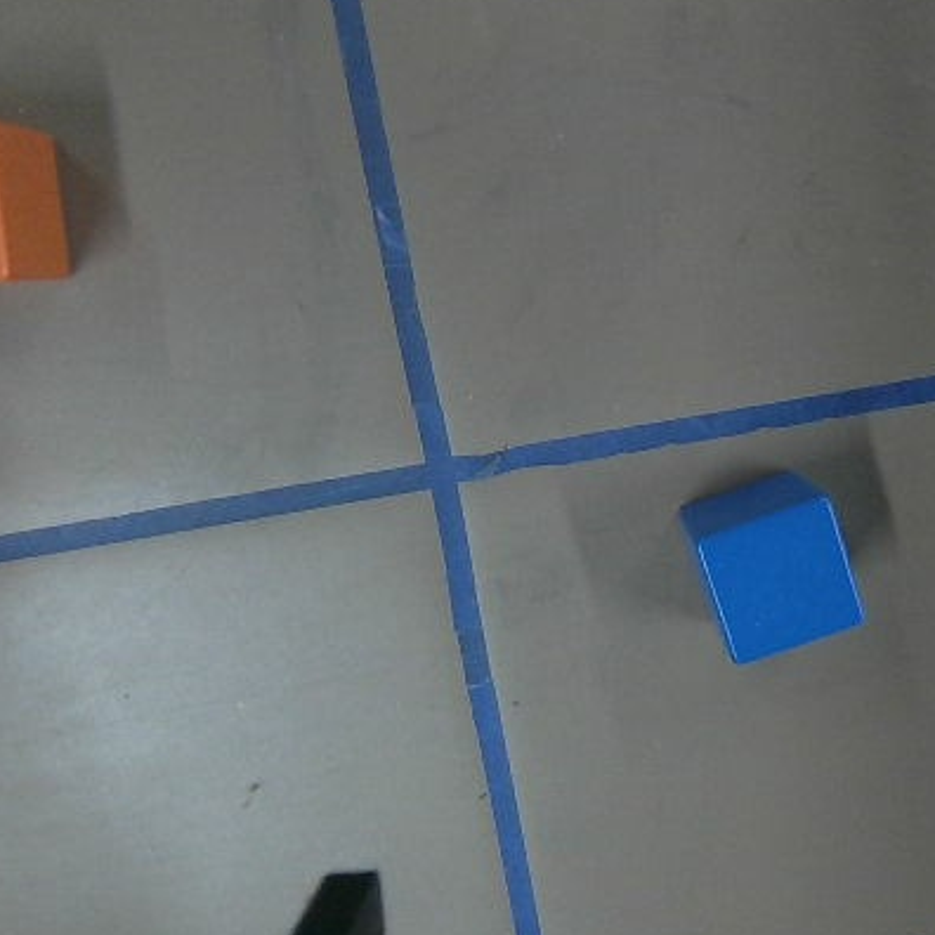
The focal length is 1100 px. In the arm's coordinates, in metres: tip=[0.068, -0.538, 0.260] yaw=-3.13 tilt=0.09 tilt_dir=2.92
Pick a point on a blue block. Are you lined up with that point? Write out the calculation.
Blue block: pixel (777, 577)
Spot straight below the gripper: (602, 555)
Offset right in the picture: about 0.057 m
Offset up in the picture: about -0.001 m
Picture right, in the arm's axes = (cos(yaw), sin(yaw)) = (cos(-3.13), sin(-3.13)) = (-1.000, -0.012)
Picture up, in the arm's axes = (-sin(yaw), cos(yaw)) = (0.012, -1.000)
Move = offset right * picture right + offset up * picture up = 0.057 * (-1.000, -0.012) + (-0.001) * (0.012, -1.000) = (-0.057, 0.000) m
Goal = tip + move = (0.068, -0.538) + (-0.057, 0.000) = (0.011, -0.538) m
Length of the move = sqrt((-0.057)^2 + 0.000^2) = 0.057 m
Lined up (within 0.02 m)? 0.057 >= 0.02, so no
